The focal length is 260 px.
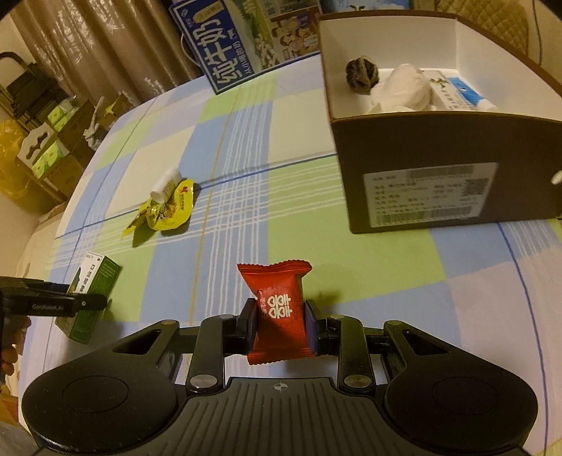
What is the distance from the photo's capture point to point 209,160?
0.35m

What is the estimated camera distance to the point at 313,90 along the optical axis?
38.1cm

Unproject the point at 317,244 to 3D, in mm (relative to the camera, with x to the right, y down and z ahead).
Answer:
(34, 1, 234)

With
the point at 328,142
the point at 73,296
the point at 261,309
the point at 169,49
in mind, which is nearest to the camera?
the point at 261,309

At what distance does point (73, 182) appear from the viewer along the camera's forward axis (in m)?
1.02

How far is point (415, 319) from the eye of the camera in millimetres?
173

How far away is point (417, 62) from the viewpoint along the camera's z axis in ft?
1.10

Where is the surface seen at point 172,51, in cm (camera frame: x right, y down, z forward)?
(-61.9, -111.4, 113.5)

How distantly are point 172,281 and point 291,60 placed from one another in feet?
1.62

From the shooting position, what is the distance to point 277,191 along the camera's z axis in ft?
0.93

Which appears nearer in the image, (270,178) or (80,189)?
(270,178)

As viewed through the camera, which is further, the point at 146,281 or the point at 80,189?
the point at 80,189

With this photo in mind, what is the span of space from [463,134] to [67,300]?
1.162 feet

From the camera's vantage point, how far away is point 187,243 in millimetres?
283

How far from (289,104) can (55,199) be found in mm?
1514

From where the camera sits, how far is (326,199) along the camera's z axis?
0.849 ft

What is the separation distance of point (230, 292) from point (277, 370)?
8.4 centimetres

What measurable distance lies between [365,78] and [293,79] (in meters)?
0.17

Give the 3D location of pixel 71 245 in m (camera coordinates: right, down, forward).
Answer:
(-0.385, 0.005, 0.375)

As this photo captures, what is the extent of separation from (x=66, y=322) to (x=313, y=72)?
1.826 ft

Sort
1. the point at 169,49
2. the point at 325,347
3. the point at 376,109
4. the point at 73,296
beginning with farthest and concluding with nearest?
the point at 169,49
the point at 376,109
the point at 73,296
the point at 325,347

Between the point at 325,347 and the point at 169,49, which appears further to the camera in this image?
the point at 169,49

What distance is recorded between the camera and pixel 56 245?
0.40 metres
